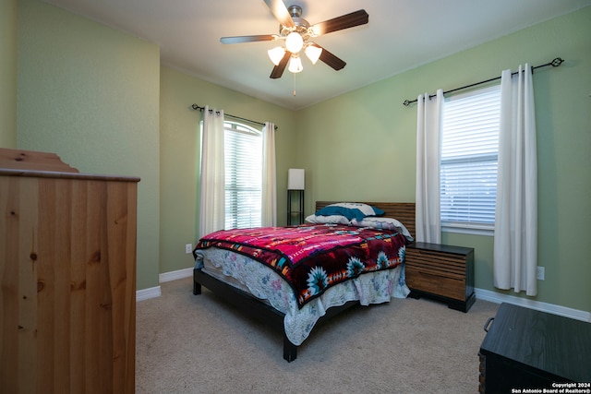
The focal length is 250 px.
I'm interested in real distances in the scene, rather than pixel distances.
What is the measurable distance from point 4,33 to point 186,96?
1.74 metres

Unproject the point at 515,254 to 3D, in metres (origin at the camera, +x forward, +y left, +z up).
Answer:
(2.35, -2.10, -0.55)

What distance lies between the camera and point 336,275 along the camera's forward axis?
6.34 feet

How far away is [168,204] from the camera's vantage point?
3.22 m

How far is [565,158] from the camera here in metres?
2.24

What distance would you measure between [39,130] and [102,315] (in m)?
2.21

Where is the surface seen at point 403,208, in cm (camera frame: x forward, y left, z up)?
(321, -140, -16)

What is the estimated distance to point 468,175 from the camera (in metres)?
2.75

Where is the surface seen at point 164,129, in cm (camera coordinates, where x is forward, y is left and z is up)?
(316, 168, 86)

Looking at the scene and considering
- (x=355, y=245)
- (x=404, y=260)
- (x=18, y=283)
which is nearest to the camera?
(x=18, y=283)

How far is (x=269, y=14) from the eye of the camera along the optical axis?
2260 millimetres

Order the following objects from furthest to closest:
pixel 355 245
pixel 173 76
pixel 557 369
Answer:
1. pixel 173 76
2. pixel 355 245
3. pixel 557 369

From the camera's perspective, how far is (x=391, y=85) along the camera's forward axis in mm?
3412

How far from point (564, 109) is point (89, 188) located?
139 inches

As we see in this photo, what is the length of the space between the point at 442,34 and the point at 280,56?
5.73ft

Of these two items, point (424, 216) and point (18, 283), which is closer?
point (18, 283)

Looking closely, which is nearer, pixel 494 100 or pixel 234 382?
pixel 234 382

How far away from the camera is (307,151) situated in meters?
4.57

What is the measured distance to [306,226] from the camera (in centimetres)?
326

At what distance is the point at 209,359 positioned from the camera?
1649 mm

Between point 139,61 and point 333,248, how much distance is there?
2780 mm

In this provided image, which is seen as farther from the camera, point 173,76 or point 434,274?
point 173,76

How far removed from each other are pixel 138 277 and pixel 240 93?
2.92 metres
